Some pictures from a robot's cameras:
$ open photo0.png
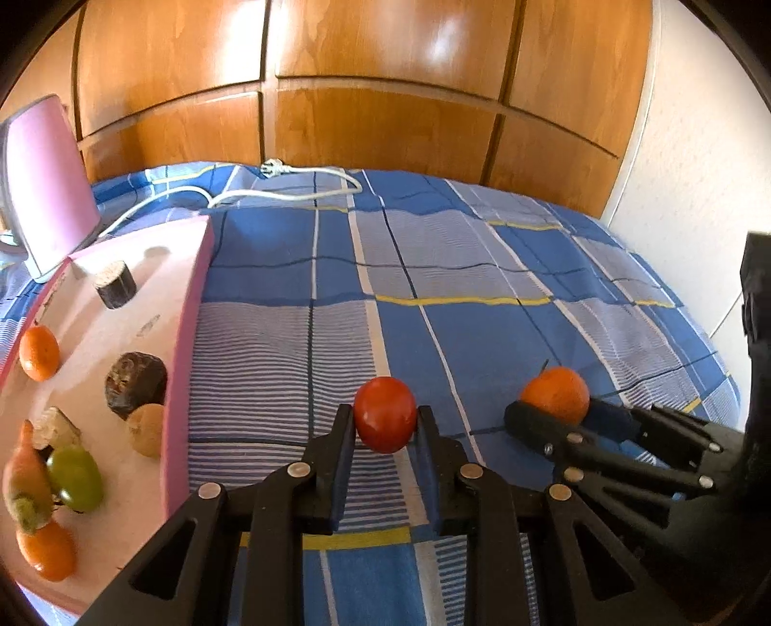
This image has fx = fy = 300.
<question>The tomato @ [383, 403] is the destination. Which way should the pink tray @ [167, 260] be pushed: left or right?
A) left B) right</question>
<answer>B</answer>
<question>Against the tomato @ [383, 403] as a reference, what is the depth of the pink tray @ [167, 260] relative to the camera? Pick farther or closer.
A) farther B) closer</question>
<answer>A</answer>
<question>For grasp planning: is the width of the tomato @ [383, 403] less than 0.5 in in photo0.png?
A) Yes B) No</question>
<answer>B</answer>
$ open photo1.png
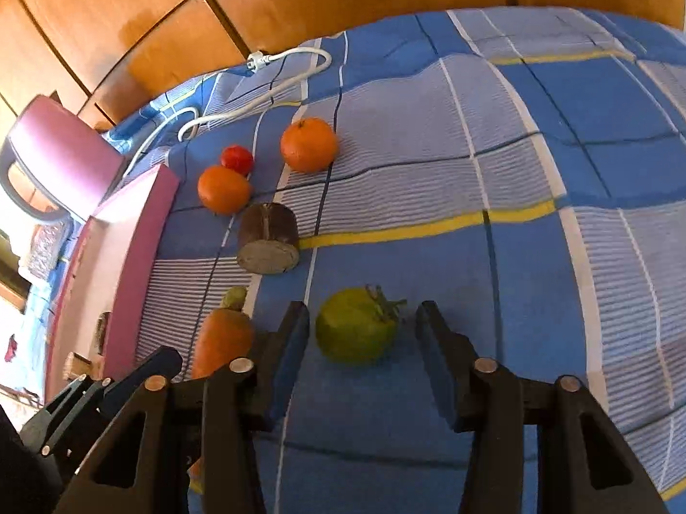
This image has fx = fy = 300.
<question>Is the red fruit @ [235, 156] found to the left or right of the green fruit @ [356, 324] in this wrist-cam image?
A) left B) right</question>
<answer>A</answer>
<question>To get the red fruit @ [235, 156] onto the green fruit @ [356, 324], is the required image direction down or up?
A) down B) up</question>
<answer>A</answer>
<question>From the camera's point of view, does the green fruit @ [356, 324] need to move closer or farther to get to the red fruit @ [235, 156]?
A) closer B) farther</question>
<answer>B</answer>
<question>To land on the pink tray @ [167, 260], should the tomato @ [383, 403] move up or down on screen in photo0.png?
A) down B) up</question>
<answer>B</answer>
